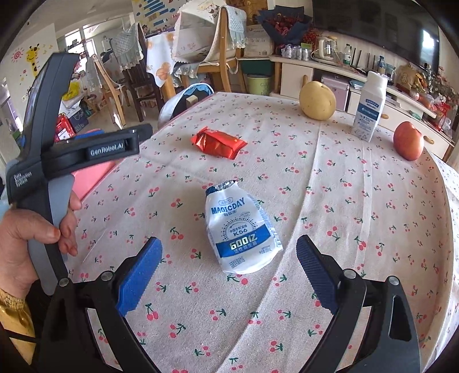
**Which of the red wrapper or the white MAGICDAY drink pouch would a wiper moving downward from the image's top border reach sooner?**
the red wrapper

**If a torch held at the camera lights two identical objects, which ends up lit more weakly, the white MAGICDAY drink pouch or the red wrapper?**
the red wrapper

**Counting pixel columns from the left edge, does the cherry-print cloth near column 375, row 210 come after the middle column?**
yes

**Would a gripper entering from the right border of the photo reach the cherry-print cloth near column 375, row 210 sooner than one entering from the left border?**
yes

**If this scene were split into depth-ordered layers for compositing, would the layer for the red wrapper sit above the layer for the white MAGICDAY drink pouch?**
no

